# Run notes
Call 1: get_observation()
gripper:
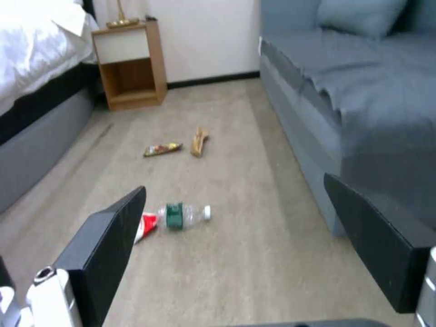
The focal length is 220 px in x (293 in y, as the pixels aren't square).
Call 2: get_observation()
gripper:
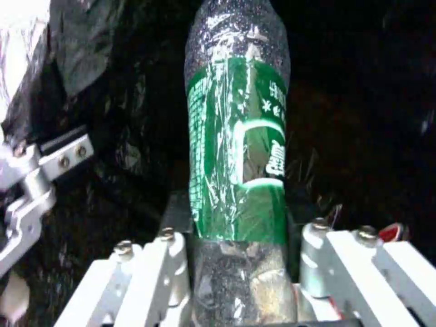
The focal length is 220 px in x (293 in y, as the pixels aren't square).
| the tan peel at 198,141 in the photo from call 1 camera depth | 111.0 cm. |
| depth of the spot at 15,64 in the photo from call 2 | 37.1 cm. |
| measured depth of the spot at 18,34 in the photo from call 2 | 36.5 cm. |
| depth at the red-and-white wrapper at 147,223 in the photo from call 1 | 74.3 cm. |
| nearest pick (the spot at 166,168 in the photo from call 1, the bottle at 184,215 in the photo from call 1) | The bottle at 184,215 in the photo from call 1. |
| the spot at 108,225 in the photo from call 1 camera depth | 8.5 cm. |
